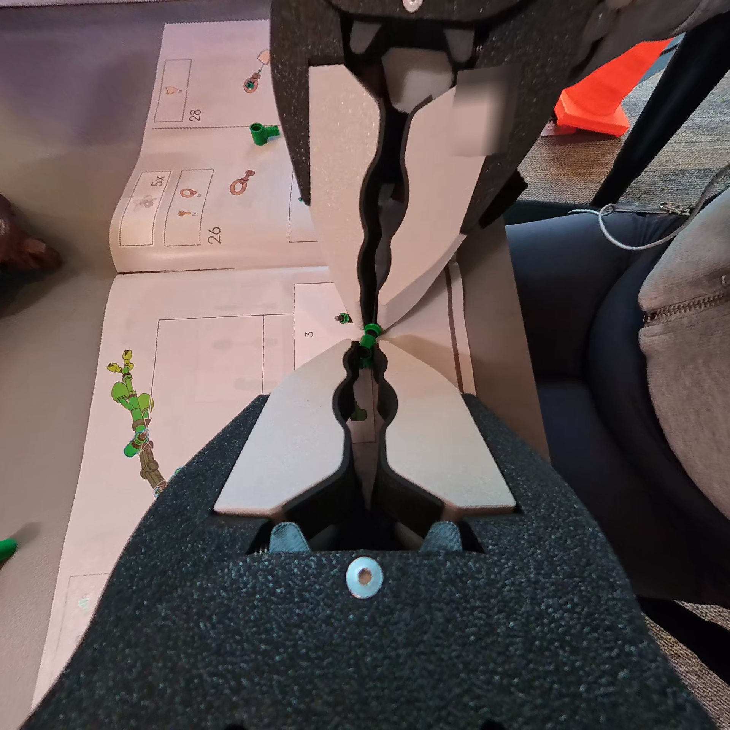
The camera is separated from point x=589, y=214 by 32cm.
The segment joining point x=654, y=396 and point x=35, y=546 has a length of 34cm.
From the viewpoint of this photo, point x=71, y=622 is 12cm away.
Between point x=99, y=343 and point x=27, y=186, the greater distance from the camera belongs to point x=27, y=186.
